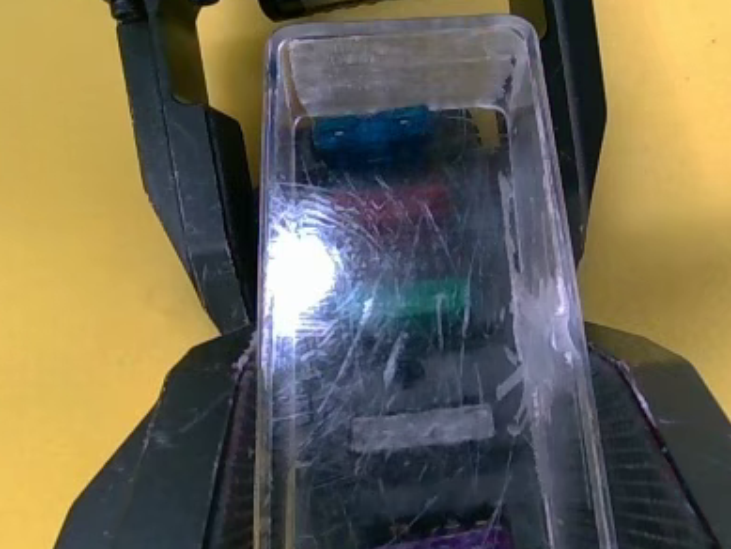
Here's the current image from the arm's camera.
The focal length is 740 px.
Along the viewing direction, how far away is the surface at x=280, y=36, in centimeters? It's about 10.1 cm away.
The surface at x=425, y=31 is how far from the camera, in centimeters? About 10.0 cm.
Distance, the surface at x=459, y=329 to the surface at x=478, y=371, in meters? Close to 0.006 m.
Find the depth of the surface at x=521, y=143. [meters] It's about 0.105 m away.
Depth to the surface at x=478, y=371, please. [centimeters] Its depth is about 9.4 cm.
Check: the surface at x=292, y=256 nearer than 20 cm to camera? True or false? True.
